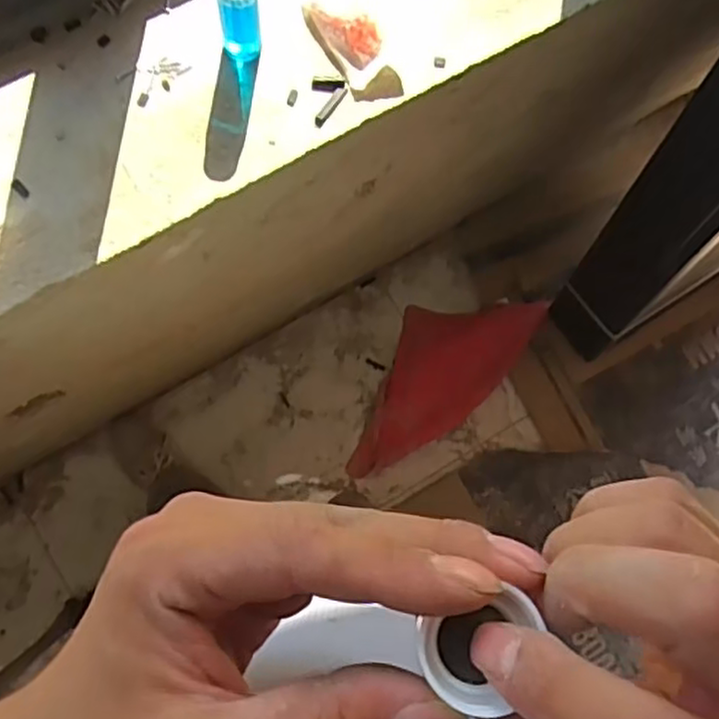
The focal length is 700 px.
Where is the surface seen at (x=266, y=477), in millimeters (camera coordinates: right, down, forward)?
(-177, 226, 1341)

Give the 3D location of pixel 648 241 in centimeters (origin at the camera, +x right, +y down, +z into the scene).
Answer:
(42.7, -17.5, 104.0)

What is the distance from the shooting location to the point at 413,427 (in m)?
1.34

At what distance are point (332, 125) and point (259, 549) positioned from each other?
53.9cm

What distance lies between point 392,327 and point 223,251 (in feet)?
2.17

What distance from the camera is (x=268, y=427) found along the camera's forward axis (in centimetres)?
134.5

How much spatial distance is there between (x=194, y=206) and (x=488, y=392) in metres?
0.85

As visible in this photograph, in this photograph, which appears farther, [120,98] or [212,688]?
[120,98]

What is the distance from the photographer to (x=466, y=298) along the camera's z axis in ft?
4.62

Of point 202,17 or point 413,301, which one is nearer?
point 202,17

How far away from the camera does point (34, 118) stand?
2.032 feet

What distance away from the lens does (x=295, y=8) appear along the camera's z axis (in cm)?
65.0

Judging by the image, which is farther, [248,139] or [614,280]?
[614,280]

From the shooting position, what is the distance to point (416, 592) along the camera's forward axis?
16.9 cm

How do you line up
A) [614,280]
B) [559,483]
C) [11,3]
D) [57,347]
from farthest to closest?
[559,483] → [614,280] → [57,347] → [11,3]

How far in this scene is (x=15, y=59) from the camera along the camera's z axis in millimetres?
626

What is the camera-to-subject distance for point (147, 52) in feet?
2.08

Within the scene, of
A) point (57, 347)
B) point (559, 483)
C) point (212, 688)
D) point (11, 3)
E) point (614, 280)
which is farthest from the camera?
point (559, 483)

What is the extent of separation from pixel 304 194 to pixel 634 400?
36.38 inches

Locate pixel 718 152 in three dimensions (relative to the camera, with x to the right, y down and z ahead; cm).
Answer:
(42.7, -24.6, 83.7)

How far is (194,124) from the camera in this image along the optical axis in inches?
25.06

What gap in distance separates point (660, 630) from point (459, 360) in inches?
45.55

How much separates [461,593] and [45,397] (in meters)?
0.92
